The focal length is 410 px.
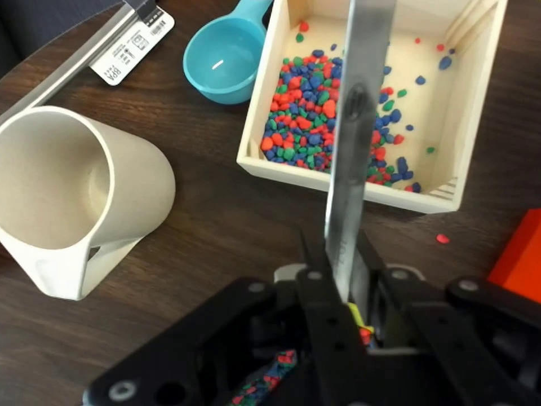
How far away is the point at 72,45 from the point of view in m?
0.34

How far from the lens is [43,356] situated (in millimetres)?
327

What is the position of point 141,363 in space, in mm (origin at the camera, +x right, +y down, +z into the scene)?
(-28, 35, 90)

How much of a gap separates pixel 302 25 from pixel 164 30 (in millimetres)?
110

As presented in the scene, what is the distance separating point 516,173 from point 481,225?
0.04 m

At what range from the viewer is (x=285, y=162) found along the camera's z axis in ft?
0.97

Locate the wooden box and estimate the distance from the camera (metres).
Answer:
(439,115), 0.299 metres

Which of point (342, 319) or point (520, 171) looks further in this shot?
point (520, 171)

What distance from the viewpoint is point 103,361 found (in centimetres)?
32.1

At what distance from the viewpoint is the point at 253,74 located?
27.7cm

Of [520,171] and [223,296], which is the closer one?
[223,296]

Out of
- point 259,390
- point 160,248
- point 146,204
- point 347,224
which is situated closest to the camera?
point 347,224

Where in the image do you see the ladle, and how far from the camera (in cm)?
(356, 146), 12.0 cm

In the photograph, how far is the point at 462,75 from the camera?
0.933ft

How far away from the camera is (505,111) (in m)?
0.30

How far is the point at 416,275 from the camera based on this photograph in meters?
0.13

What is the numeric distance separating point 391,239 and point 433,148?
7.2 centimetres

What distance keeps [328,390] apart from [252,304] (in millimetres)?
41

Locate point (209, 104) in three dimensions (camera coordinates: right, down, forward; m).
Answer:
(-0.048, -0.077, 0.324)
